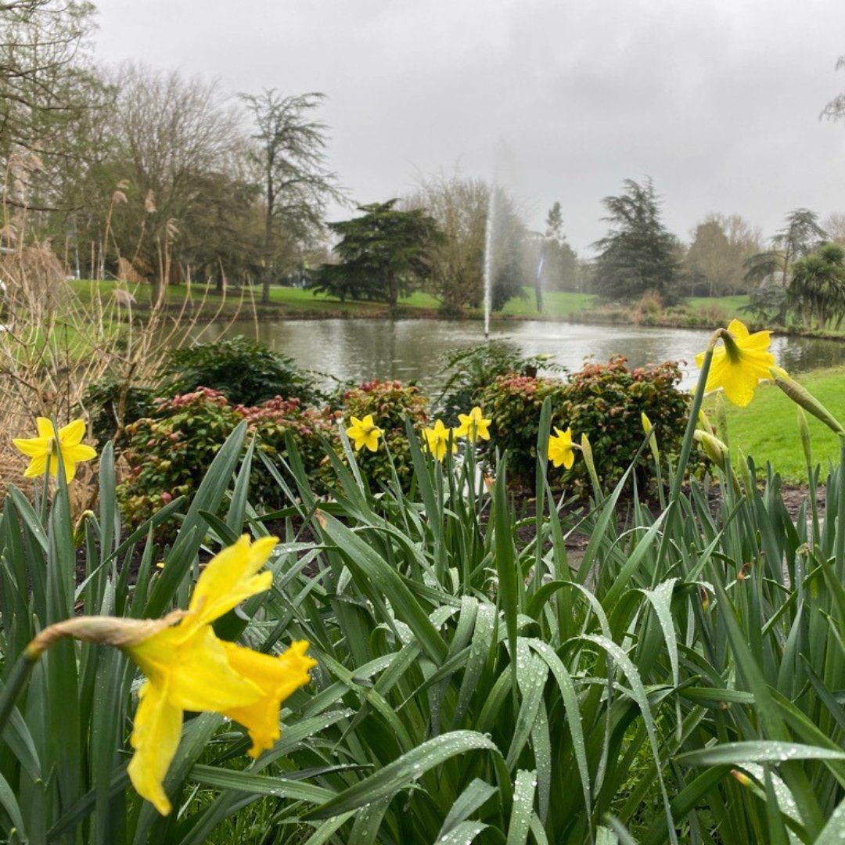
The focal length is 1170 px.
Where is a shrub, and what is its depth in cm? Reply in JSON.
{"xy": [201, 440], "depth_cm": 415.4}
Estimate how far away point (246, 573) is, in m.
0.870
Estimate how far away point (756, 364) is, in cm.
160.6
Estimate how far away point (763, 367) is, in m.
1.591
